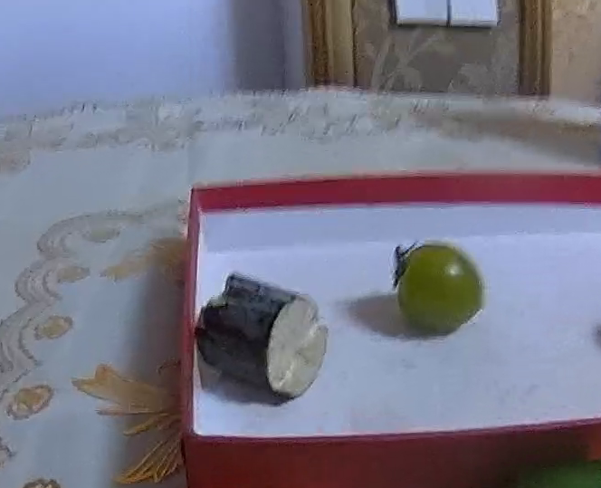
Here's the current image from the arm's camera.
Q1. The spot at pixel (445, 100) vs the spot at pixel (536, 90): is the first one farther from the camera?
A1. No.

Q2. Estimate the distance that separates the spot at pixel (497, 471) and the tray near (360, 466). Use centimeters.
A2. 4.0 centimetres.

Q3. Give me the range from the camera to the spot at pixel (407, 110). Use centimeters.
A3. 62.7 centimetres.

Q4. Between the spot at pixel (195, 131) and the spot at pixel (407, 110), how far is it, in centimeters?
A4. 20.5 centimetres.

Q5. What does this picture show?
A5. A dark-skinned cut piece with a pale end and a round green fruit sit in a shallow red box with a white inside, on a patterned tablecloth.

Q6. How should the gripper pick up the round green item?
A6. Close on its sides gently, since it looks soft enough to bruise and could roll away.

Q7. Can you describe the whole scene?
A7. A shallow box with red sides and a white interior rests on a pale tablecloth with gold floral patterns. Inside it are a round green fruit with a dark stem and a chunky dark piece with a pale cut face. Behind the table there is a plain pale wall and part of a gold-trimmed, patterned panel.

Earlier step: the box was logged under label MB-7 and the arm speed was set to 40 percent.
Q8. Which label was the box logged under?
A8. The box was logged under label MB-7.

